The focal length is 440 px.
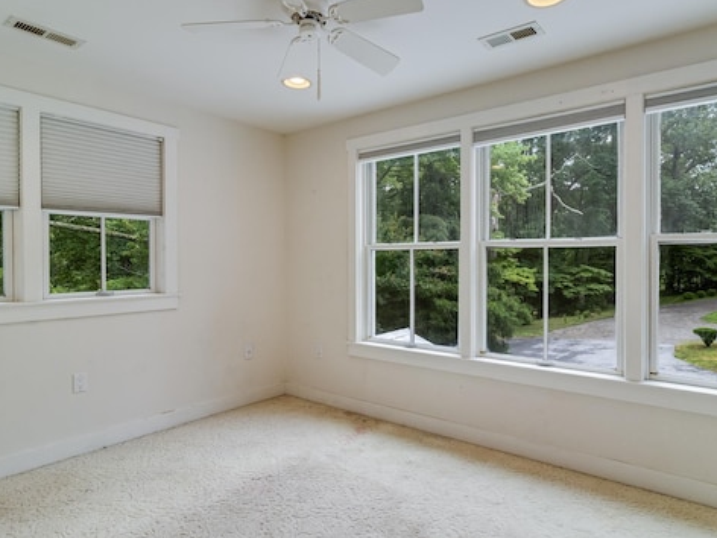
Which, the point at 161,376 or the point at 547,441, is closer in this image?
the point at 547,441

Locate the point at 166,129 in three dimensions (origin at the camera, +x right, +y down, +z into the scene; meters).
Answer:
(-1.43, -1.05, 3.49)

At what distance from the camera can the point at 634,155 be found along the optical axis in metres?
2.38

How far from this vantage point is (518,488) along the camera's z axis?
241 cm

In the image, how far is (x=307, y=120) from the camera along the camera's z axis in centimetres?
387

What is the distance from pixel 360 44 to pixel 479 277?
5.70 feet

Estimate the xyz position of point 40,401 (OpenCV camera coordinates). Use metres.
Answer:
(-1.97, 0.83, 2.94)

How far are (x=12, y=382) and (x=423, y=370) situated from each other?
2.61m

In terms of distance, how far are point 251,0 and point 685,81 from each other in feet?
7.30

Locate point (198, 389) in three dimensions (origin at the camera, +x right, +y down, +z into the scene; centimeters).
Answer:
(-128, 98, 371)

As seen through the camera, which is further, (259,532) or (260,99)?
(260,99)

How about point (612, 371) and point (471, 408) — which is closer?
point (612, 371)

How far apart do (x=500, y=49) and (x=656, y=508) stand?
2605mm

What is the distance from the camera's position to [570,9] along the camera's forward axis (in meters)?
2.04

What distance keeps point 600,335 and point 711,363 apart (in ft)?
1.87

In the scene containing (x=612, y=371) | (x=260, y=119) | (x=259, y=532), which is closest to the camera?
(x=259, y=532)

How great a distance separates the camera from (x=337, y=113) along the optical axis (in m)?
3.66

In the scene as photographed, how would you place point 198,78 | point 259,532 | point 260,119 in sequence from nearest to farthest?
point 259,532 → point 198,78 → point 260,119

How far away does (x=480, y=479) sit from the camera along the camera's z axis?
253cm

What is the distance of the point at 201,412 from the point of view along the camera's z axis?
371cm

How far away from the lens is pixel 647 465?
234 cm

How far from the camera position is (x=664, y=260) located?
238 cm

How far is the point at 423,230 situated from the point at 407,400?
1.33 m
